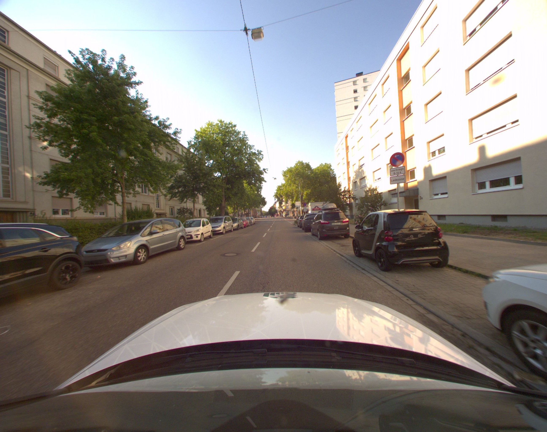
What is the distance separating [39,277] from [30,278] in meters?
0.17

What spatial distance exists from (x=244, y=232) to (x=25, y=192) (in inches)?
638

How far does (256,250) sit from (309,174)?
55612mm

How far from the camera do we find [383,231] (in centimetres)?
525

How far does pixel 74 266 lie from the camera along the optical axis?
5158mm

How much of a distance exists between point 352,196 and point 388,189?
32.5 feet

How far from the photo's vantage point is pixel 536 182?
27.6ft

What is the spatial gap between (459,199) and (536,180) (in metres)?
4.05

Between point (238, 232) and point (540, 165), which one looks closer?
point (540, 165)

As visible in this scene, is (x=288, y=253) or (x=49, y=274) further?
(x=288, y=253)

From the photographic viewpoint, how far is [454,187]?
1275cm

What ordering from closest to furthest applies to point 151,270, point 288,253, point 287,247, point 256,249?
point 151,270 < point 288,253 < point 256,249 < point 287,247

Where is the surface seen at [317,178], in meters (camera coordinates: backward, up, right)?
(-68.23, 12.06, 13.42)

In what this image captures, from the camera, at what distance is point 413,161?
17.4 m

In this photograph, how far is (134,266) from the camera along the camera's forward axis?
6874 millimetres

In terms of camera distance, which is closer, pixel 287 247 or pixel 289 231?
pixel 287 247

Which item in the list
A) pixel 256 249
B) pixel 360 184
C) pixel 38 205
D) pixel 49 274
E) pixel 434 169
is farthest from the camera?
pixel 360 184

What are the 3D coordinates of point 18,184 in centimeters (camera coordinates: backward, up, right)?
(-1460, 215, -1844)

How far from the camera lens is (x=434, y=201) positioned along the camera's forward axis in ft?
47.7

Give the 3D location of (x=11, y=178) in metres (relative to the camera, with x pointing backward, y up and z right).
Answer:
(-14.39, 2.53, -18.67)

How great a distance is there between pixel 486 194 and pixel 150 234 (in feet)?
52.7

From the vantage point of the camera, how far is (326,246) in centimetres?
969

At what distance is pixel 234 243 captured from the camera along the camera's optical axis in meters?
11.2
